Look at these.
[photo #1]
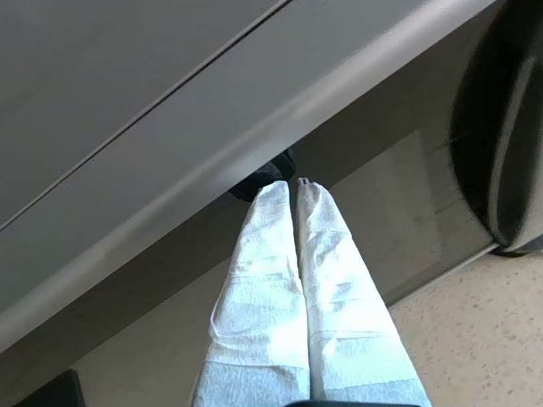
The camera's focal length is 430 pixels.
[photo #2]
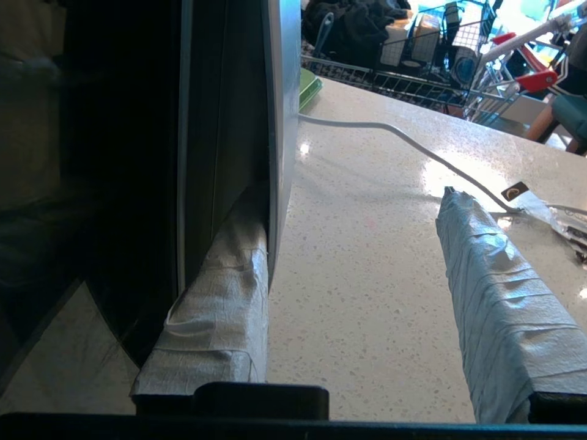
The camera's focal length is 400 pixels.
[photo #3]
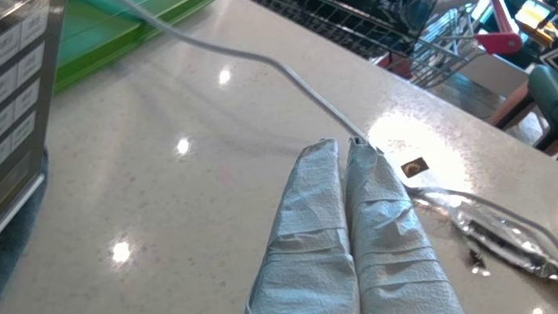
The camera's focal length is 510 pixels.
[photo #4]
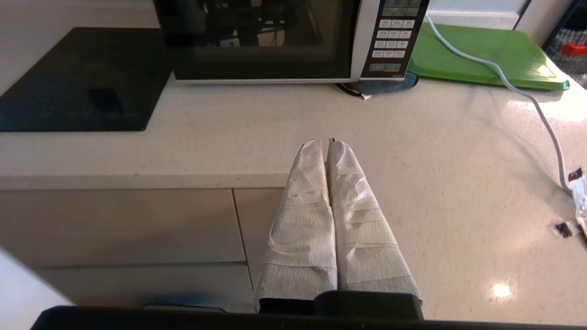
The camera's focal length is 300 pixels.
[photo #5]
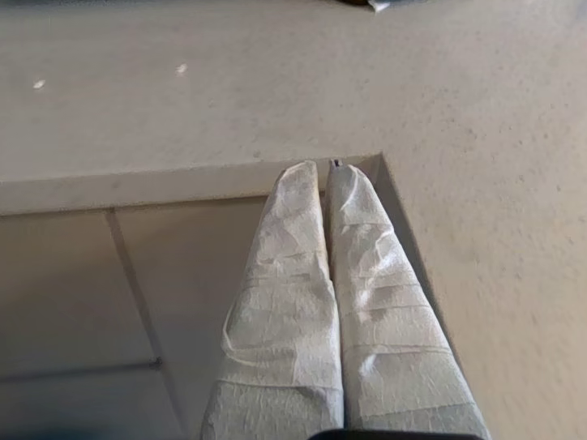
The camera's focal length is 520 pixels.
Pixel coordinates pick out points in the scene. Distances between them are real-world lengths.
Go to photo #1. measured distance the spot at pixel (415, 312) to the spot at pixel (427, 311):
0.9 cm.
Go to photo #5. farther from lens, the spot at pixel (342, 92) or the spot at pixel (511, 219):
The spot at pixel (342, 92).
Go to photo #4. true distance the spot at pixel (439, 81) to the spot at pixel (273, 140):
44.8 cm.
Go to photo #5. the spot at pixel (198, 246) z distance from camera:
45.4 cm.
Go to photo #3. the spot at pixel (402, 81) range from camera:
80.9 cm.
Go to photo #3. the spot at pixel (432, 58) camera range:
130.6 cm.
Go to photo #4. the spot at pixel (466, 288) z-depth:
37.9 cm.
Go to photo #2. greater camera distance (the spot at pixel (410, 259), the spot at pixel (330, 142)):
The spot at pixel (330, 142).
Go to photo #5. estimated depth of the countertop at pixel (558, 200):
39.3 cm.
